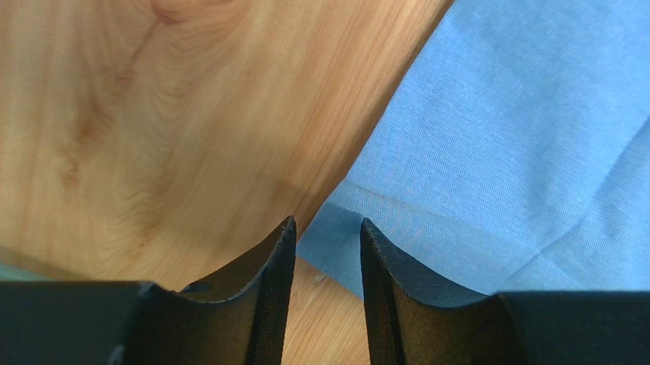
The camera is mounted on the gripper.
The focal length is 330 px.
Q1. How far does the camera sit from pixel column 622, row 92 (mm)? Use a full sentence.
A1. Relative to the camera, pixel column 622, row 92 sits at a depth of 137 millimeters.

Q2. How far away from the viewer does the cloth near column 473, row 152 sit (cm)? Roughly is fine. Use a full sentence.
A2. Seen from the camera, the cloth near column 473, row 152 lies at a depth of 15 centimeters.

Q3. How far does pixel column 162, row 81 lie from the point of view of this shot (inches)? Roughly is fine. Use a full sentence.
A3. The camera is separated from pixel column 162, row 81 by 5 inches.

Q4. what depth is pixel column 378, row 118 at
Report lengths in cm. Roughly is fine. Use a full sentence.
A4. The z-distance from the camera to pixel column 378, row 118 is 14 centimeters.

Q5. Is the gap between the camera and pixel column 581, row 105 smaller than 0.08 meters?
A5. No

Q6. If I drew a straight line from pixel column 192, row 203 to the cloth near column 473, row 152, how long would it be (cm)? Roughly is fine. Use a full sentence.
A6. The cloth near column 473, row 152 lies at a distance from pixel column 192, row 203 of about 13 centimeters.

